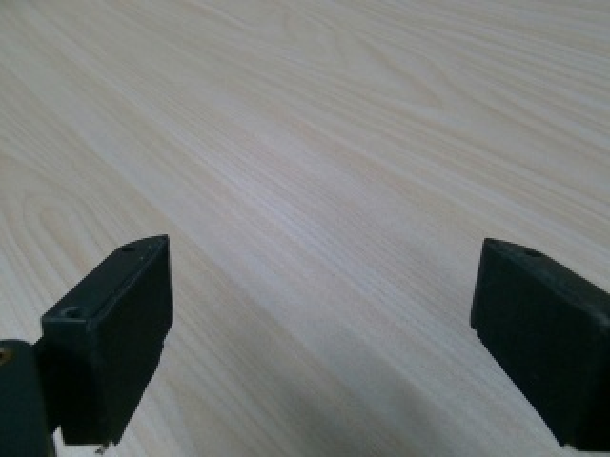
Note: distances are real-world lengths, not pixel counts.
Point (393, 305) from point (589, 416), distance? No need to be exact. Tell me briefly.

Looks like 0.08 meters.

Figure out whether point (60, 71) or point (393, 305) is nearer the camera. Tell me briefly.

Point (393, 305), by the look of it.

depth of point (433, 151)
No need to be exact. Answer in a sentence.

I'd say 0.19 meters.

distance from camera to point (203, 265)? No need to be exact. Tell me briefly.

Around 0.16 meters.

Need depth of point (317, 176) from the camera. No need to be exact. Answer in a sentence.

It's about 0.18 meters away.

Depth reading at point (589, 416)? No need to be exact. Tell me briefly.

Around 0.07 meters.

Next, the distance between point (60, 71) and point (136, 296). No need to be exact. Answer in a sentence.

That's roughly 0.23 meters.

